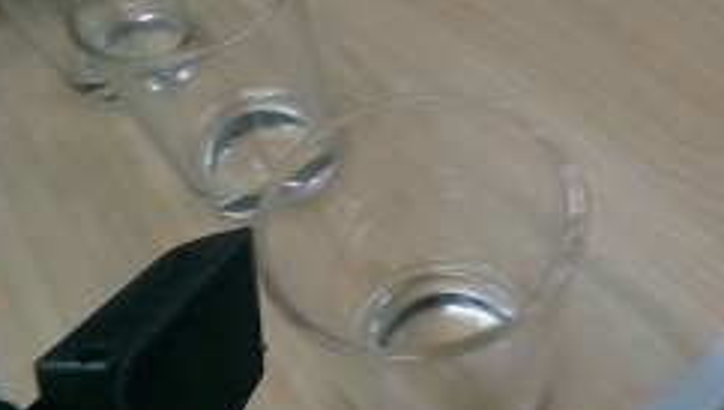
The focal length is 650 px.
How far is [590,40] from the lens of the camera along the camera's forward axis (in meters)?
0.290

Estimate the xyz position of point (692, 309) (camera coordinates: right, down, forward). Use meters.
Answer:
(0.108, 0.034, 0.200)

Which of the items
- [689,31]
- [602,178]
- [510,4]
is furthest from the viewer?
[510,4]

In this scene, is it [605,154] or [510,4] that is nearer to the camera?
[605,154]

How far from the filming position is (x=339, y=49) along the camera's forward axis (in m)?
0.320

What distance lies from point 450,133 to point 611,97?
126mm

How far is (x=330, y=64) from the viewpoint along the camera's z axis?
315 millimetres

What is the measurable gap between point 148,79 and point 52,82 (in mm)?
167

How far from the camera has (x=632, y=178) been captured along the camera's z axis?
0.238 metres

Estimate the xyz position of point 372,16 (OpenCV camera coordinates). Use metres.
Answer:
(0.006, -0.094, 0.333)

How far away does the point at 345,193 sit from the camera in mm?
181

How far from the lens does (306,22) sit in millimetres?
229

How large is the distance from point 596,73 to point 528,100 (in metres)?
0.034

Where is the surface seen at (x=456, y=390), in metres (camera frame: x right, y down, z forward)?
(0.021, 0.041, 0.141)

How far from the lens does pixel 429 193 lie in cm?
19.1

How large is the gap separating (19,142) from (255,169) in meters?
0.142

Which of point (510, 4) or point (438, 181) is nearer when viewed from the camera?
point (438, 181)

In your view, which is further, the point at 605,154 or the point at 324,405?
the point at 605,154

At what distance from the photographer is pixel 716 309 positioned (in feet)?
0.649

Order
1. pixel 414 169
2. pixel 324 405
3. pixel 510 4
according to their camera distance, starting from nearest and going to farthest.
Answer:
1. pixel 414 169
2. pixel 324 405
3. pixel 510 4

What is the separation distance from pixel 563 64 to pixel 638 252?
0.104 meters

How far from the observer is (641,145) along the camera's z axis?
24.7 centimetres

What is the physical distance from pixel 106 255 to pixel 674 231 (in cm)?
21.5
